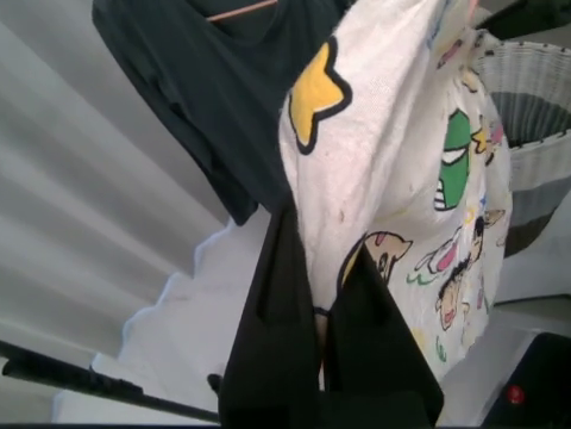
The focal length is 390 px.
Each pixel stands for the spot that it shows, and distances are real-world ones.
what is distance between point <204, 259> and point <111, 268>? ~0.353 m
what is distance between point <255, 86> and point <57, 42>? ~0.647 m
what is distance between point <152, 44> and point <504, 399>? ~0.855 m
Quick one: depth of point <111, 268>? ~1.349 m
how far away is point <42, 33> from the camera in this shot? ~0.916 m
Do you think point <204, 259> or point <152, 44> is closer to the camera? point <152, 44>
